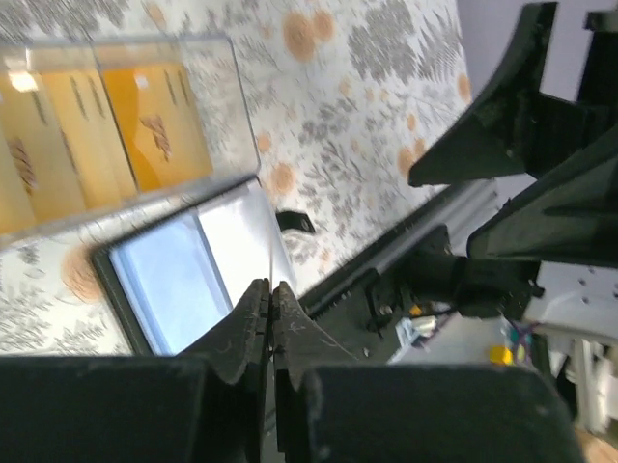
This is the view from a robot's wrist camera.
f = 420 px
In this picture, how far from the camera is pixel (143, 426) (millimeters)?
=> 30 mm
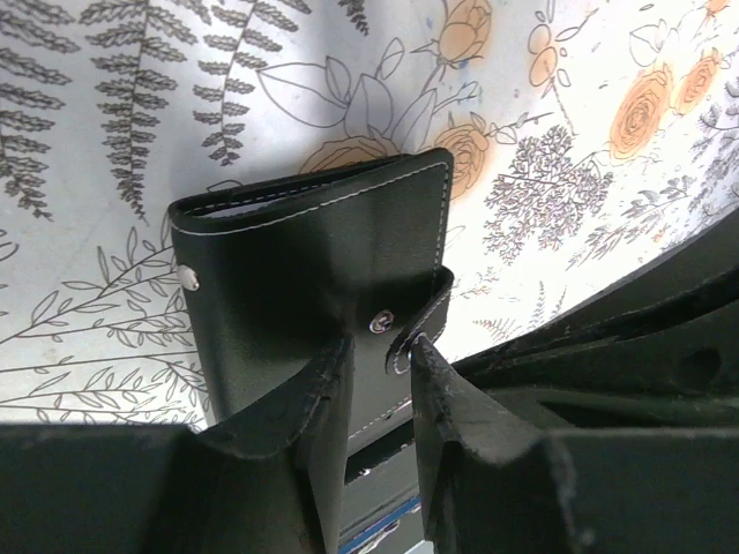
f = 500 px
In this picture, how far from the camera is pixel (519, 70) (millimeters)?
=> 154 mm
